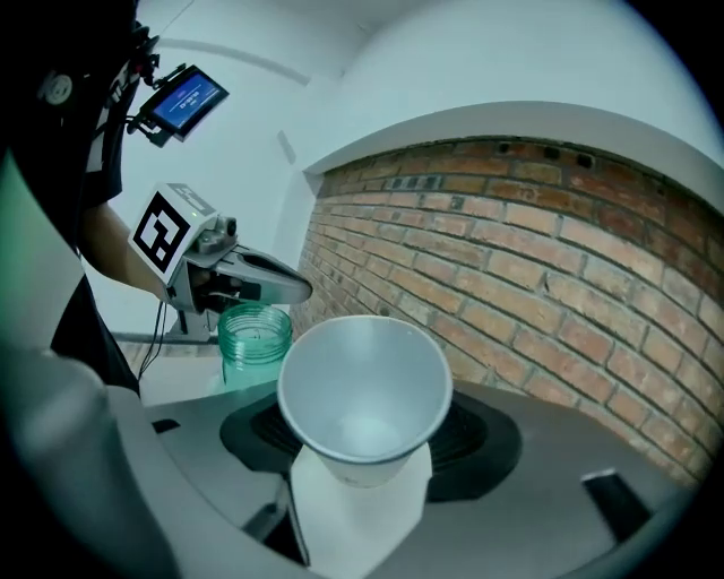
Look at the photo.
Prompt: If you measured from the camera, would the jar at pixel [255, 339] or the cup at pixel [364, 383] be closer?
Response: The cup.

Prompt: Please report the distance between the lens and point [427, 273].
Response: 0.426 m.

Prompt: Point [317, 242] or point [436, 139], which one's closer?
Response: Point [436, 139].

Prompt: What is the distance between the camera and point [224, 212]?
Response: 0.867 m.

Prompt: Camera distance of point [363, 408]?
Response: 0.088 m.

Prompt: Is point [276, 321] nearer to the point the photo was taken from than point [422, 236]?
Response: Yes.

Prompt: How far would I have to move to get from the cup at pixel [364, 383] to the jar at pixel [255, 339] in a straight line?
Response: 0.090 m.

